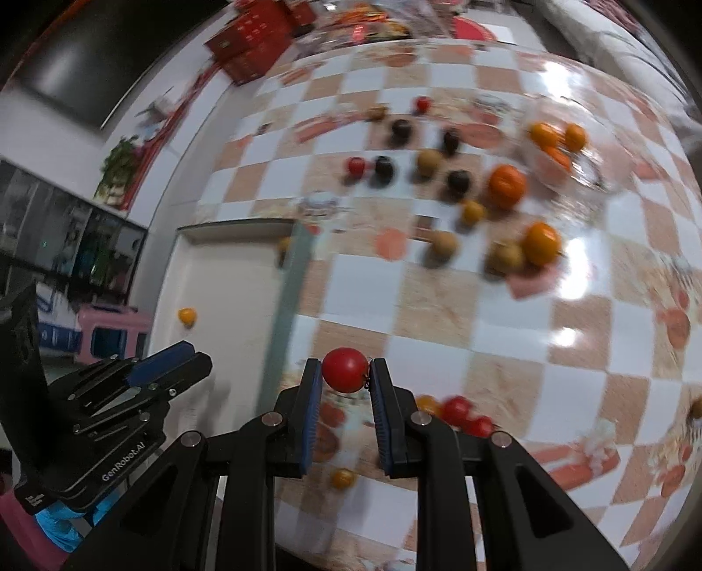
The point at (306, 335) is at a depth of 245 millimeters.
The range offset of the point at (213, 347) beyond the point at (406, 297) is 58 millimeters.
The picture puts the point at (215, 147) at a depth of 1409 millimeters.
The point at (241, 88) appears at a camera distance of 1573 millimeters.
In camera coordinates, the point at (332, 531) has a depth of 187 millimeters.
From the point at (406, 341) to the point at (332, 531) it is 198 millimeters.
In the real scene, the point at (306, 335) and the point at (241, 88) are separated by 2329 millimeters, point to point.
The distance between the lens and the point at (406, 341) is 211 millimeters.
